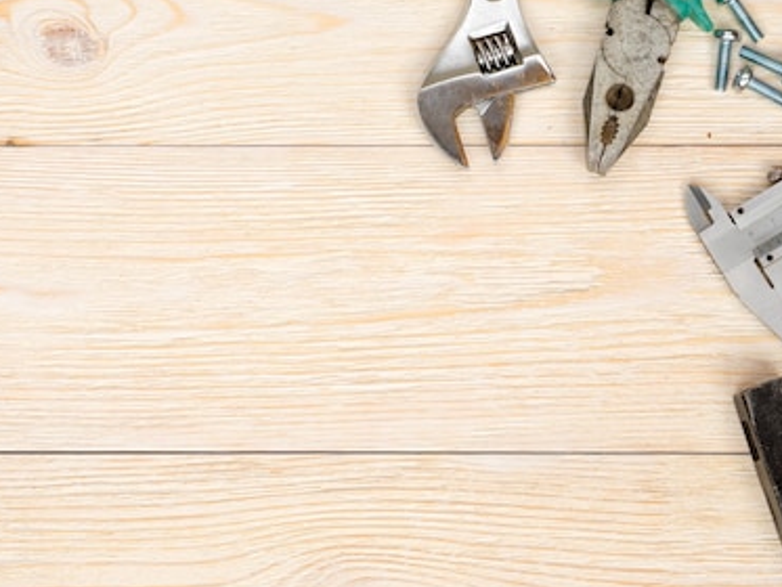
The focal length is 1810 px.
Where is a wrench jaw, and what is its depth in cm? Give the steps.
Location: (476, 95)
Opposite edges: (424, 122), (546, 59)
Apparent span = sqrt((546 - 424)^2 + (122 - 59)^2) = 137 px
True span: about 5.4 cm
Distance = focal length * true span / apparent span = 1810 * 5.4 / 137 = 71.3 cm
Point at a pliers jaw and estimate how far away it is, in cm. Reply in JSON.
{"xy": [625, 76], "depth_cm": 69.7}
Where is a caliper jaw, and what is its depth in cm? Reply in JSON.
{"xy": [753, 273], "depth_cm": 70.5}
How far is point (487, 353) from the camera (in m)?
0.715
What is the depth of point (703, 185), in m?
0.715
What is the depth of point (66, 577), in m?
0.713
